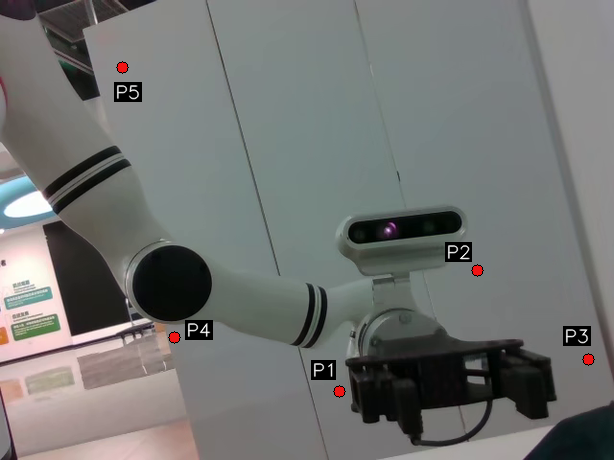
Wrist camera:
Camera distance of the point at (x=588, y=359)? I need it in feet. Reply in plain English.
Maybe 5ft.

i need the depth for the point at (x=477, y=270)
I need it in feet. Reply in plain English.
Close to 5ft.

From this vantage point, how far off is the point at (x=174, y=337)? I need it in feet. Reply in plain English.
The point at (x=174, y=337) sits about 6ft away.

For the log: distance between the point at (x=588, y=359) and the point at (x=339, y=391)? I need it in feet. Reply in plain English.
Looks like 2ft.

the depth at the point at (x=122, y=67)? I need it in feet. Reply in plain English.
The camera is 6ft from the point at (x=122, y=67).

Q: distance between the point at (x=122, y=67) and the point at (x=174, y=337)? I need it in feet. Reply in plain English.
Around 3ft.

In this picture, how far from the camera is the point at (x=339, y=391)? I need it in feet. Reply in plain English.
5ft or so.

